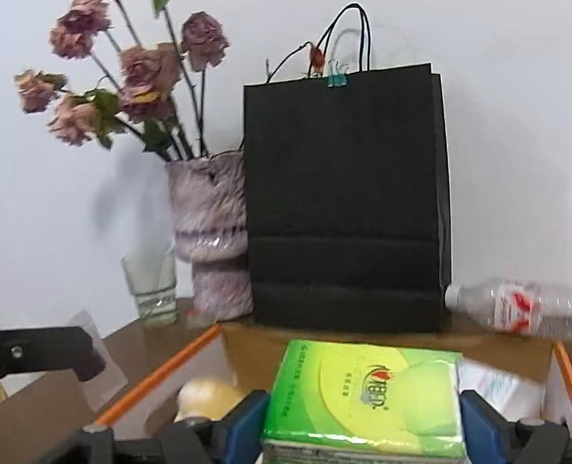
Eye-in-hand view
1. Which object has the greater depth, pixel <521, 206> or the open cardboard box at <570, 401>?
Pixel <521, 206>
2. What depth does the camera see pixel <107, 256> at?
Approximately 96.0 cm
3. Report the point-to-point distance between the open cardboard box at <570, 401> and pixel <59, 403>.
Approximately 53.5 cm
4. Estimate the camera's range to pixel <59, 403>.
Approximately 48.2 cm
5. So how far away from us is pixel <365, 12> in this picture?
Approximately 60.6 cm
